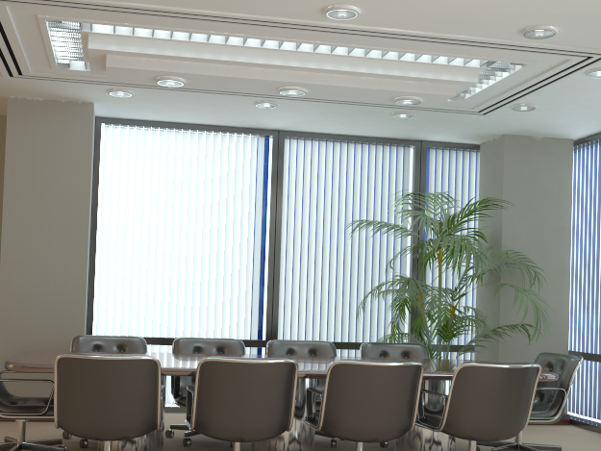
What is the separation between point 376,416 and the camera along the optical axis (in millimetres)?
5468

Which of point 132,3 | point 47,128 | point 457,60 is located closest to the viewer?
point 132,3

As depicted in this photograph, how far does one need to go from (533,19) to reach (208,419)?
325 cm

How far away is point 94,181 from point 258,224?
178 centimetres

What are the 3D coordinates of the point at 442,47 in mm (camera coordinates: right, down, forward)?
(1001, -1249, 6082)

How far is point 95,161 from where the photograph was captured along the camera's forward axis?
8739mm

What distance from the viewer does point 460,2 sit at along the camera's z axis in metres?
5.18

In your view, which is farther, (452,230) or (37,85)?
(452,230)

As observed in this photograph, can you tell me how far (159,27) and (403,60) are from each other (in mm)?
1845

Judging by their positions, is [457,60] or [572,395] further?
[572,395]

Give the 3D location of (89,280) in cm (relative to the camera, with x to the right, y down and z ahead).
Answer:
(-216, 56, 863)

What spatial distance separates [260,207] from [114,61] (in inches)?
131

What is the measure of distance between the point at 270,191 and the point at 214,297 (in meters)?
1.28

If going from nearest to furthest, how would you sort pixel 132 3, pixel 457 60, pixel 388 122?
pixel 132 3 → pixel 457 60 → pixel 388 122

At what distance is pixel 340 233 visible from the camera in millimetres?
9356

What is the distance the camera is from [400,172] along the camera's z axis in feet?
31.4

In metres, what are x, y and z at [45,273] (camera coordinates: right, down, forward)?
(-2.40, 0.45, 7.91)

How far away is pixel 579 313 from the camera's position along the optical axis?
30.4 feet

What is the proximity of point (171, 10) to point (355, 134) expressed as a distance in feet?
13.6

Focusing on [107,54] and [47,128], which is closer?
[107,54]

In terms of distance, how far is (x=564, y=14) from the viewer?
210 inches

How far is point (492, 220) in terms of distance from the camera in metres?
9.19

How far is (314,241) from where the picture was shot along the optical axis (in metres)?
9.31
